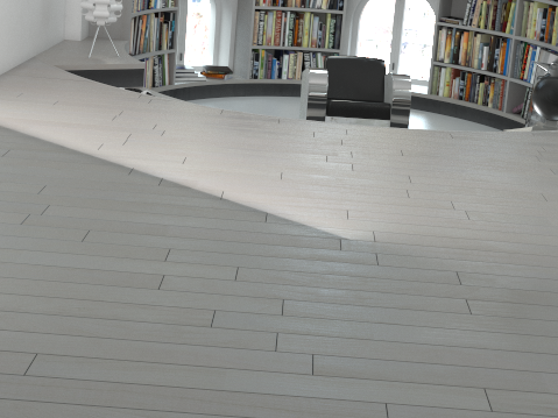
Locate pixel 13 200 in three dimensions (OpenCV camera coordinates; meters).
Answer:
(-1.06, -0.04, 4.20)

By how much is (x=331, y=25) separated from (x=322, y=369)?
300 inches

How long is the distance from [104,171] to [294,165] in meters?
0.93

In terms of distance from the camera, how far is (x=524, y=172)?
17.3ft

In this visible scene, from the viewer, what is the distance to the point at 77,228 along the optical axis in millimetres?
3932

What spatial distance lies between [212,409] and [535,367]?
3.23 ft

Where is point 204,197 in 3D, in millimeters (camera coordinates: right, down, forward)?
(-316, -53, 4437)

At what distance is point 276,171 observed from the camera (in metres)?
4.92

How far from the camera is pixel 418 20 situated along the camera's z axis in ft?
111

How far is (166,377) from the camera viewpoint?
9.33 ft

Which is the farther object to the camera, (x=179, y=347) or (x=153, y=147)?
(x=153, y=147)

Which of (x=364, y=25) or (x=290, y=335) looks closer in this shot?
(x=290, y=335)

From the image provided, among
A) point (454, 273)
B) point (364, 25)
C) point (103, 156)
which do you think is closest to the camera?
point (454, 273)

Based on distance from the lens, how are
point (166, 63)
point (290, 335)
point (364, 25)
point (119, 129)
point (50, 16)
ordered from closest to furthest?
point (290, 335)
point (119, 129)
point (50, 16)
point (166, 63)
point (364, 25)

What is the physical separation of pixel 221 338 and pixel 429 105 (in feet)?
24.2

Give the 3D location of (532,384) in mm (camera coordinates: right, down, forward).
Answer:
(715, 491, 2953)

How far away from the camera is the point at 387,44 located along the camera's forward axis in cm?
3391

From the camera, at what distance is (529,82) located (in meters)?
9.20

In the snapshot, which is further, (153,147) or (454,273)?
(153,147)

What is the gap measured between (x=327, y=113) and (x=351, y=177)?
3206 millimetres

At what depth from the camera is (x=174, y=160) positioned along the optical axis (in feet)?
16.3

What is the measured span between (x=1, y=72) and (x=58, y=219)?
2.98 metres

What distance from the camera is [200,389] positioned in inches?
110
